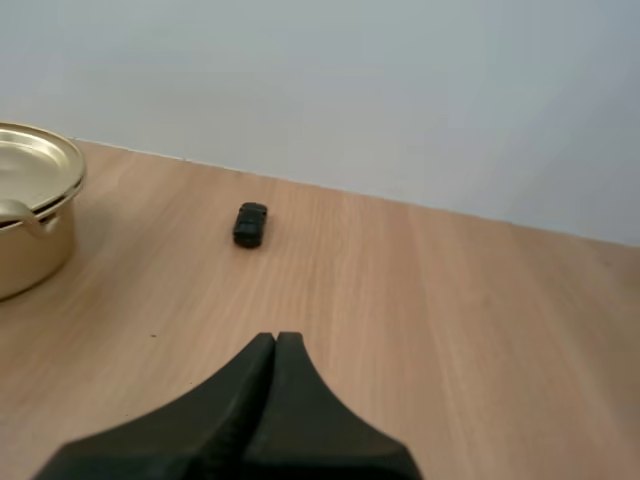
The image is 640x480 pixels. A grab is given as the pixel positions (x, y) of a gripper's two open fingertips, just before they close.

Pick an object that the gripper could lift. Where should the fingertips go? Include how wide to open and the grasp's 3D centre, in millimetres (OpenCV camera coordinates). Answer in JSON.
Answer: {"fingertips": [[226, 224], [275, 231]], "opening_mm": 48, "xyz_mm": [-70, -16, 383]}

